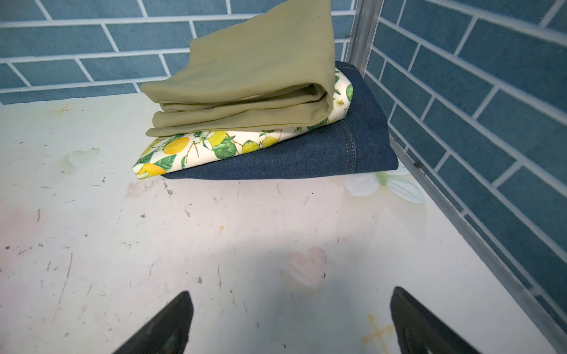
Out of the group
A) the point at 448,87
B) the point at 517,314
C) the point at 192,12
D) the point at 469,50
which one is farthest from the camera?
the point at 192,12

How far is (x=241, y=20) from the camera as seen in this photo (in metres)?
0.340

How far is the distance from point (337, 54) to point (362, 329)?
452mm

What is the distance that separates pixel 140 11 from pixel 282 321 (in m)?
0.433

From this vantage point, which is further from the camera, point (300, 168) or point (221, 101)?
point (300, 168)

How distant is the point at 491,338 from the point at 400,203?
115 mm

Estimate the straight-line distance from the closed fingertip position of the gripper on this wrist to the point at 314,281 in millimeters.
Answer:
79

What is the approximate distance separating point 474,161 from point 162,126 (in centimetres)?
36.3

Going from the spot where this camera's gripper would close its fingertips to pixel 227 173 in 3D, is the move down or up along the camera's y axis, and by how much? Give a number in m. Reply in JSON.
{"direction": "up", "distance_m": 0.059}

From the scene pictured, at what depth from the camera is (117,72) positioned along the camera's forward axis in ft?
1.143

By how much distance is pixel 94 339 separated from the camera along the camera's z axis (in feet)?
0.453

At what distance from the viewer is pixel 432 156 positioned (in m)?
0.298

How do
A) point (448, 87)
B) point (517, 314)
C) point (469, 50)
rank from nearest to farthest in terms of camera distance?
point (517, 314)
point (469, 50)
point (448, 87)

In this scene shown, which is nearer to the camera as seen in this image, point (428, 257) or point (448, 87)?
point (428, 257)

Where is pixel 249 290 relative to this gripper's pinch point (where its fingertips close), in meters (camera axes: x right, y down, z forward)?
(-0.029, 0.031, 0.065)

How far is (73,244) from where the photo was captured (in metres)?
0.180

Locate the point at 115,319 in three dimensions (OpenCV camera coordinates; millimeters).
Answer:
(-125, 94, 146)

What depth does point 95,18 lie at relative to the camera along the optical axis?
296 millimetres

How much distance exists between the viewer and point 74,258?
6.78 inches

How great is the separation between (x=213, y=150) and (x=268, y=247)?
0.324 feet

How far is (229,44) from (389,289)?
31.8cm

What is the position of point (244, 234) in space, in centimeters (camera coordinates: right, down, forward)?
(-3.9, 4.7, 19.1)

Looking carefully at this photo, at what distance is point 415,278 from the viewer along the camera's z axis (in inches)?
6.72

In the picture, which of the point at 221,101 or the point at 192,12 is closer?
the point at 221,101

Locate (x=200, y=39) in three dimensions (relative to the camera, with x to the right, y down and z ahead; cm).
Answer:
(-12.0, -18.8, 28.1)

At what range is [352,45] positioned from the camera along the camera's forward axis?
404 mm

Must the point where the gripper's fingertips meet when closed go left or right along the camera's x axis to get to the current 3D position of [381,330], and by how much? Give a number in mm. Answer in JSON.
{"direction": "right", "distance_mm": 70}
